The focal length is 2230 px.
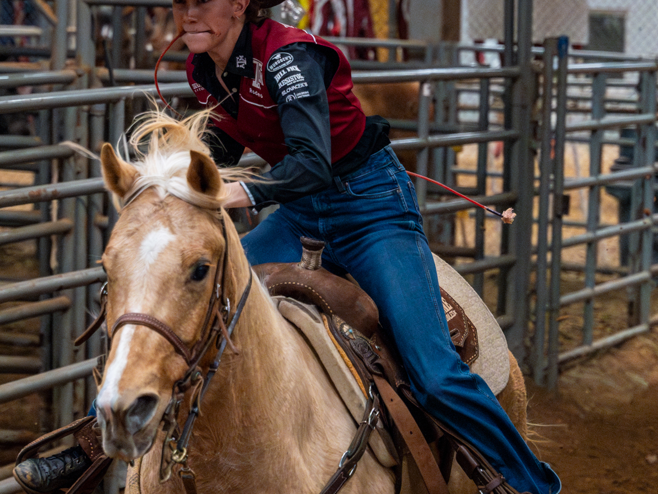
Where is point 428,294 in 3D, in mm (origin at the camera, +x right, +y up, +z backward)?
(265, -127, -5962)

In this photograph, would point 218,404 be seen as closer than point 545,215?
Yes

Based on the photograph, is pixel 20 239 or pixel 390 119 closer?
pixel 20 239

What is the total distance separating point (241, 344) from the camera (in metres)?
4.80

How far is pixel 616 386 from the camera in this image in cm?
1479

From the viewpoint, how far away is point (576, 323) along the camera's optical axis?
17.3m

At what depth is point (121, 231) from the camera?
433cm

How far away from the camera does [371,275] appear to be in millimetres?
6019

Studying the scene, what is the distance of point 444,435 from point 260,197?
58.9 inches

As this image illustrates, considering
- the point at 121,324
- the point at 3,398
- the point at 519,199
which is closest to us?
the point at 121,324

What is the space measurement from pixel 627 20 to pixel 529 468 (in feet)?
96.8

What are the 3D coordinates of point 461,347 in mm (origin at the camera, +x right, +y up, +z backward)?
(385, -290, -6478)

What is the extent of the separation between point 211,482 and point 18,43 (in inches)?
877

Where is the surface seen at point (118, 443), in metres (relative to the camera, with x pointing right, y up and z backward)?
(-0.37, -0.34, -3.89)

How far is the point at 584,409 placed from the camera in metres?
14.0

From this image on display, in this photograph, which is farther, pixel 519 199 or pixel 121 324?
pixel 519 199

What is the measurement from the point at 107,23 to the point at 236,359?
1833cm

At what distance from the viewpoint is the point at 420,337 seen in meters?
5.86

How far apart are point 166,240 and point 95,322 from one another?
1.54ft

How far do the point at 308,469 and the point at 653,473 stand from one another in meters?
7.04

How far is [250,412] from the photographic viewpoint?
495 cm

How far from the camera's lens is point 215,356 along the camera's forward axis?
15.1ft

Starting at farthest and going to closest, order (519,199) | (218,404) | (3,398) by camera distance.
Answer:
(519,199) → (3,398) → (218,404)
